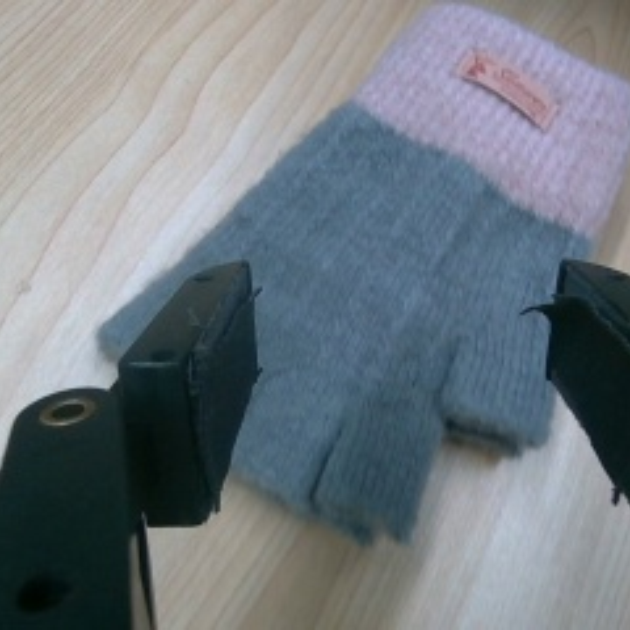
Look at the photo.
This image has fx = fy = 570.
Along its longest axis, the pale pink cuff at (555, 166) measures 79 mm.
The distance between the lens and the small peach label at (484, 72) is 165 mm.
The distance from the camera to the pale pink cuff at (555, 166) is 164 mm.
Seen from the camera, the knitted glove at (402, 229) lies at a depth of 166 mm.
